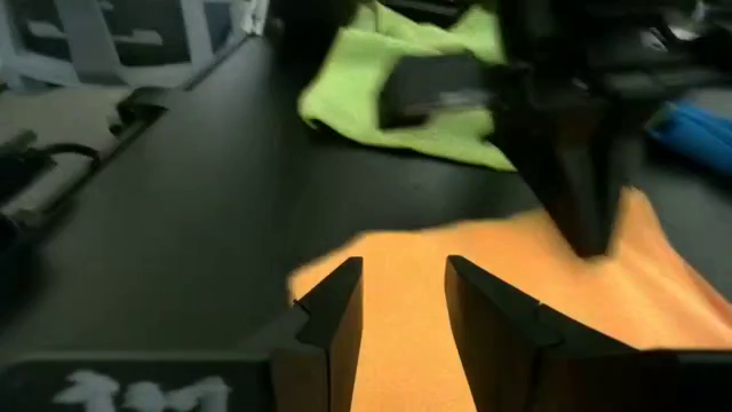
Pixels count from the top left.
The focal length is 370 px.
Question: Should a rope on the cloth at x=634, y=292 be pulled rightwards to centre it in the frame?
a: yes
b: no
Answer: b: no

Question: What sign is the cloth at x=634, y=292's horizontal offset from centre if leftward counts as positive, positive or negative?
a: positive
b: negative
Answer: b: negative

